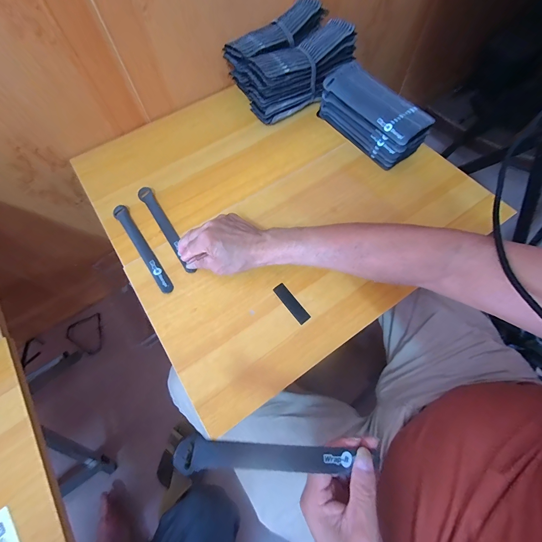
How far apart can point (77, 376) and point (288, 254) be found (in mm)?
790

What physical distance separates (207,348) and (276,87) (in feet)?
1.584

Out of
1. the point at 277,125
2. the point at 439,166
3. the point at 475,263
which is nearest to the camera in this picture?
the point at 475,263

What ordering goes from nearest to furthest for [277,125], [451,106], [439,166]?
1. [439,166]
2. [277,125]
3. [451,106]

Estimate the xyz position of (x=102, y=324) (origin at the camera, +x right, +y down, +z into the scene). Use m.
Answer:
(-0.574, 0.182, 0.943)

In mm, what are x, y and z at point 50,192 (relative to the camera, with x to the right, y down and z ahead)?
(-468, -166, 586)

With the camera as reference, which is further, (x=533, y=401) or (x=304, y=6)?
(x=304, y=6)

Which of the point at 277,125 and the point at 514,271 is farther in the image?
the point at 277,125

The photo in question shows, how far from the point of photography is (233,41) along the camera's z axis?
546mm

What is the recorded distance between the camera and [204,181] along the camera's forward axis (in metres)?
0.523

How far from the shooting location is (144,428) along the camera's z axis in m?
0.884

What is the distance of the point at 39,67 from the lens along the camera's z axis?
439 mm

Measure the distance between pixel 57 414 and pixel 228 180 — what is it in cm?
73.6

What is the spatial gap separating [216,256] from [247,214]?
0.415 feet

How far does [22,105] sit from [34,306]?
62.9 centimetres

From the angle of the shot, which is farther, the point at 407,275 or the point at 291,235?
the point at 291,235

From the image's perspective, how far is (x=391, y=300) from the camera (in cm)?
39.7

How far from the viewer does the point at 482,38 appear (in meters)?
0.879

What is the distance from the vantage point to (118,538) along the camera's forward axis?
2.144 ft

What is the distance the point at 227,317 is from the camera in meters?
0.412

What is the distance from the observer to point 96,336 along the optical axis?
0.934 metres

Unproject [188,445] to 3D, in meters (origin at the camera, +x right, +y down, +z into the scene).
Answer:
(-0.070, 0.148, 0.235)

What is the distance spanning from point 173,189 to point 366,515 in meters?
0.530
